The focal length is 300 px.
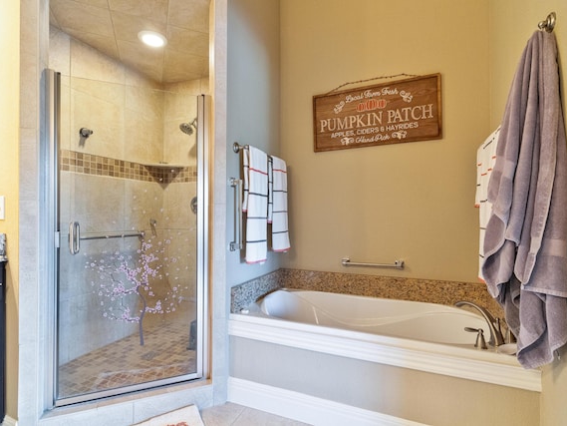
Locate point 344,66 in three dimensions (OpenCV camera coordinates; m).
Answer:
(0.50, -1.21, 2.47)

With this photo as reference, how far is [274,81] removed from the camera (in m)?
2.58

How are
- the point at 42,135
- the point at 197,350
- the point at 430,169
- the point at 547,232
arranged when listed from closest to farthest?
the point at 547,232, the point at 42,135, the point at 197,350, the point at 430,169

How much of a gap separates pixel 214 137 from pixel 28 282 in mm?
1241

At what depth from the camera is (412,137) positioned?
7.39 ft

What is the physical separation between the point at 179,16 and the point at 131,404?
2451 millimetres

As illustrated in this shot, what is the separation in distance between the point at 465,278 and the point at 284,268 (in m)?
1.39

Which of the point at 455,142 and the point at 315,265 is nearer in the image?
the point at 455,142

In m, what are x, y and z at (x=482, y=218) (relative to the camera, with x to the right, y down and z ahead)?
(1.11, 0.03, 1.68)

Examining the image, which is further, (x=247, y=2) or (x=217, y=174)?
(x=247, y=2)

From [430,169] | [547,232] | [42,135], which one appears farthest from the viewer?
[430,169]

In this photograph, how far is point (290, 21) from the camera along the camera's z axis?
8.73 feet

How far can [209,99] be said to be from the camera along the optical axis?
6.18 feet

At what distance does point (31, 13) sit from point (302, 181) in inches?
77.2

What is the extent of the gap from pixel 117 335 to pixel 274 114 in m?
2.02

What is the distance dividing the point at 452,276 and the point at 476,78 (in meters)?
1.41

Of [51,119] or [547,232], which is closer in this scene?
[547,232]

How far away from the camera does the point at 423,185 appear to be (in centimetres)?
224

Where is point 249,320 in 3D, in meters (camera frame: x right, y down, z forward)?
(-0.21, 0.66, 1.83)

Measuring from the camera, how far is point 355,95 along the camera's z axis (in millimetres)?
2421

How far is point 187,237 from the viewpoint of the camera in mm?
1921

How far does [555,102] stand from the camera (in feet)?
3.44

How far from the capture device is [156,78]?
265 centimetres
